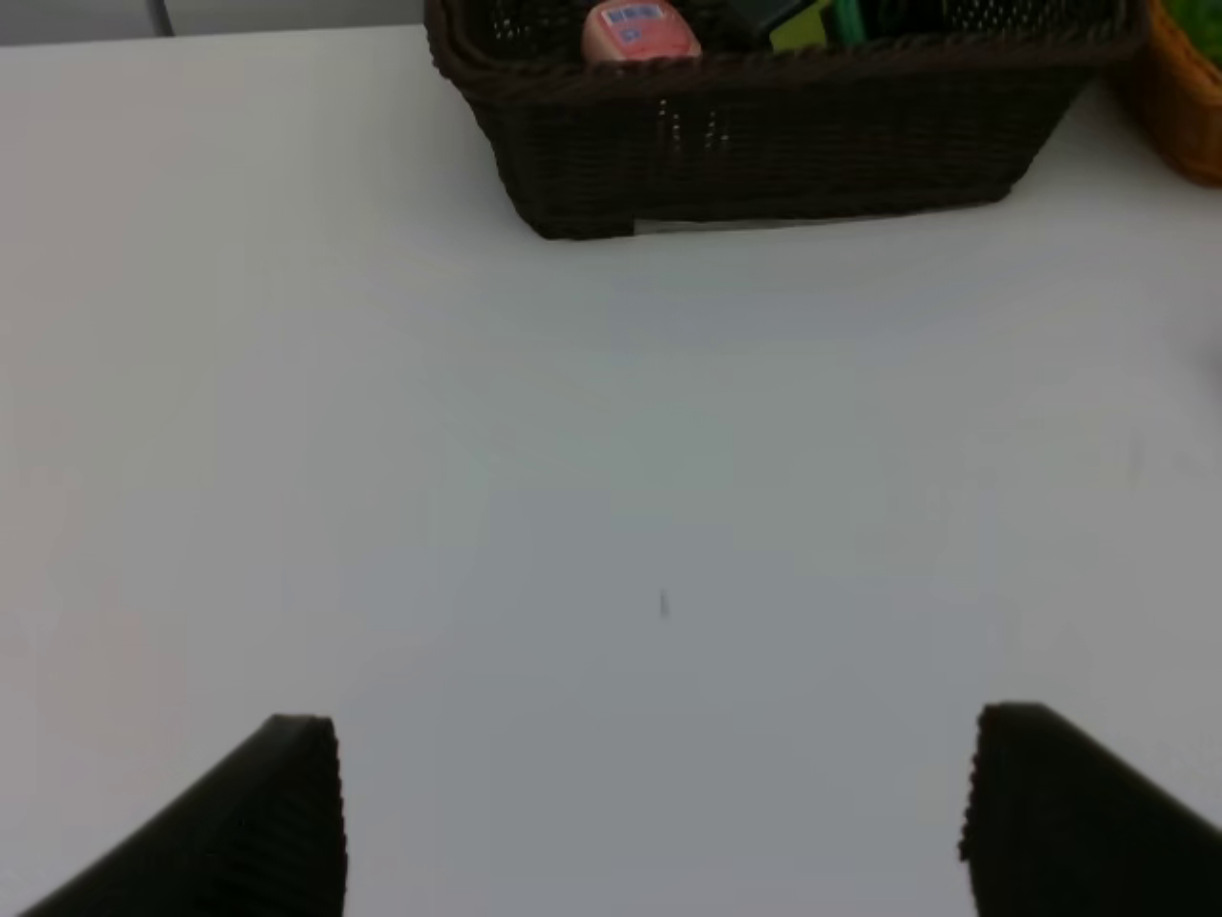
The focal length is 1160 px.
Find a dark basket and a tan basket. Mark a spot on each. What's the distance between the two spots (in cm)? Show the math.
Dark basket: pixel (764, 144), depth: about 50.7 cm
Tan basket: pixel (1188, 98), depth: about 54.7 cm
Gap in the image plane: about 20.5 cm
Depth gap = 54.7 - 50.7 = 4.0 cm
Total distance = sqrt(gap in the image plane^2 + depth gap^2) = sqrt(20.5^2 + 4.0^2) = 20.9 cm
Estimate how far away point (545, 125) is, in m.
0.485
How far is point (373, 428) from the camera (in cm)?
48.2
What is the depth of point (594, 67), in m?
0.465
